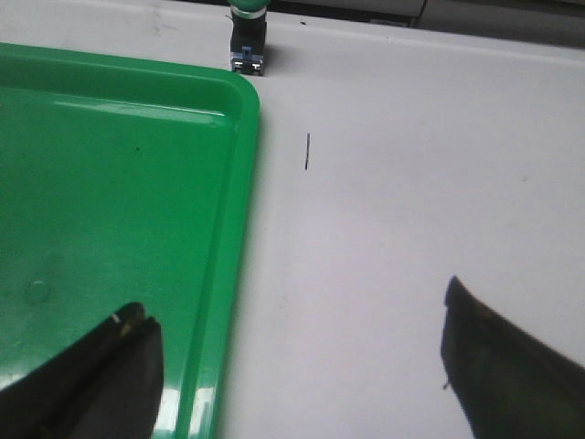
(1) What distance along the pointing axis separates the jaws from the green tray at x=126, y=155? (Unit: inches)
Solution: About 10.0 in.
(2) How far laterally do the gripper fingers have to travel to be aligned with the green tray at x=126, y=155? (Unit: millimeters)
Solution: Left: 135 mm.
